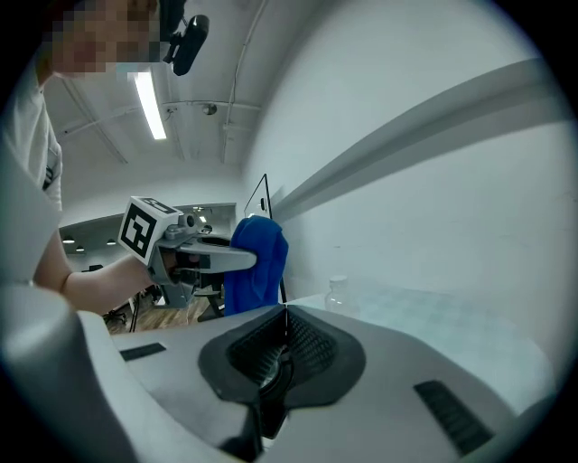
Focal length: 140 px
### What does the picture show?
A wide-angle view from a gripper shows a person using another hand-held gripper with a black-and-white marker to hold a blue item beside a white wall, with a clear bottle on a table.

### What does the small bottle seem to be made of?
It seems to be made of clear plastic or glass.

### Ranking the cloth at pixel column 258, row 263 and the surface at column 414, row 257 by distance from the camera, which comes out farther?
surface at column 414, row 257

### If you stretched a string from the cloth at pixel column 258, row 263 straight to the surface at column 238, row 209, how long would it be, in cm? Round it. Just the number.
292

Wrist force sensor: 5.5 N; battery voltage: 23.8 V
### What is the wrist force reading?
5.5 N

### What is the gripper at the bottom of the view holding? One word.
Nothing

